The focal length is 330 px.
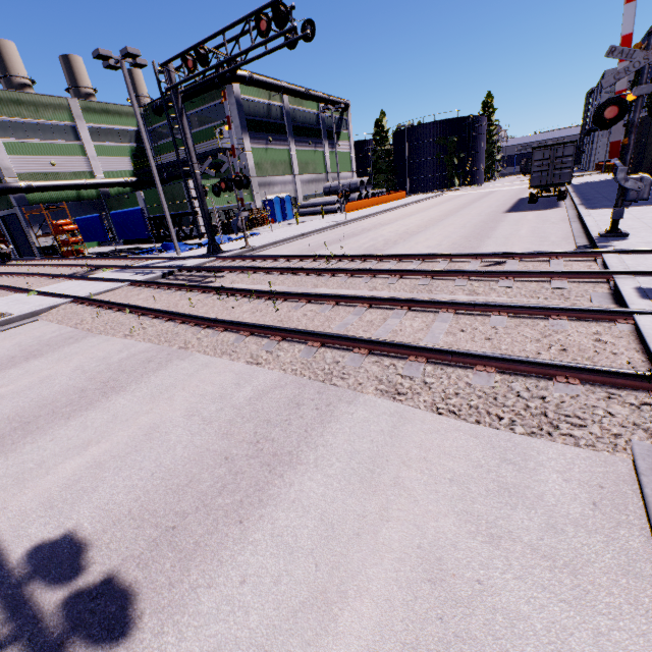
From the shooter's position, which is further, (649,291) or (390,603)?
(649,291)

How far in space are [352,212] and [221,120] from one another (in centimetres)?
1705

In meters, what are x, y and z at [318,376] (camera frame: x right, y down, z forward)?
(-0.12, 0.80, 5.15)

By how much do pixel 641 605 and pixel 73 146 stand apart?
49070 mm

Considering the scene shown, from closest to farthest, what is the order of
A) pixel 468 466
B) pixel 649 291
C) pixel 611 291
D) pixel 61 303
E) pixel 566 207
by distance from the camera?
pixel 468 466
pixel 649 291
pixel 611 291
pixel 61 303
pixel 566 207

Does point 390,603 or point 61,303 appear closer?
point 390,603

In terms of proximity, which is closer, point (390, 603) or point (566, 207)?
point (390, 603)

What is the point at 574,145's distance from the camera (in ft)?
62.7

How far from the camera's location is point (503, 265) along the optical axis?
30.7ft

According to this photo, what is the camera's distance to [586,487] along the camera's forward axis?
2.87 meters

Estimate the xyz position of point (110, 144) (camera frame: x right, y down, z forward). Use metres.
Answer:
(-25.20, -21.27, 38.12)

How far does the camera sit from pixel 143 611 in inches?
94.7

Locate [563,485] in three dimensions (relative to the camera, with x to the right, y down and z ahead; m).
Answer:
(2.13, 1.43, 2.91)

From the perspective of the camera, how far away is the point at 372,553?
8.47 ft

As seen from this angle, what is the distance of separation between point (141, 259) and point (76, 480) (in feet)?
63.7

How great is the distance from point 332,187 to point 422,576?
156 ft

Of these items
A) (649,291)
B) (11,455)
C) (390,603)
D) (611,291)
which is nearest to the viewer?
(390,603)

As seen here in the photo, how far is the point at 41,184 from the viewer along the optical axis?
1270 inches

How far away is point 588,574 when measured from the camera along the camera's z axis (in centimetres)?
227

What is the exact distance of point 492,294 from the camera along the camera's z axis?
752 cm

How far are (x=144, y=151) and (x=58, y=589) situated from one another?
165 ft

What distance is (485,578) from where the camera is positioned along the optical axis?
233 cm

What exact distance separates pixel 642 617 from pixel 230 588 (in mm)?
2732
